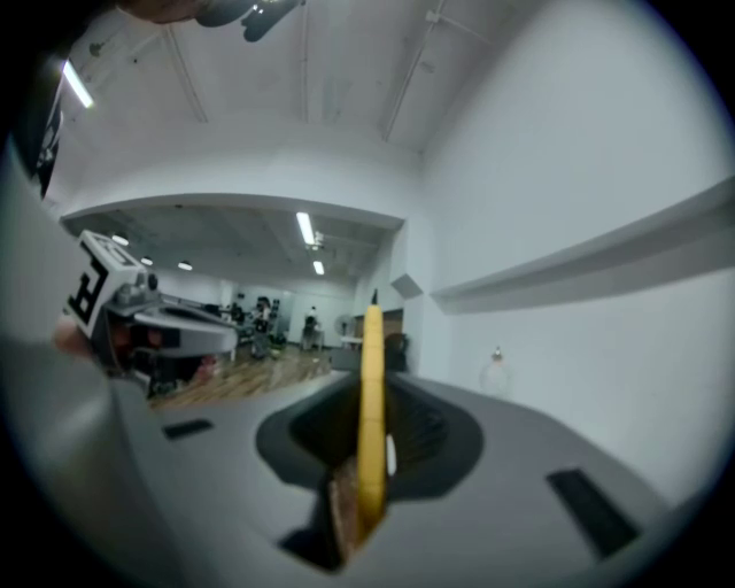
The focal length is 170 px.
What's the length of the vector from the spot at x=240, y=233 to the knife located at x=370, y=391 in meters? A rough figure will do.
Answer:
6.1
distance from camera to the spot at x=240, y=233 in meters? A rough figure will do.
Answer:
4.4
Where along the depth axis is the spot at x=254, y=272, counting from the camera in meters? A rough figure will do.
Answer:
5.8
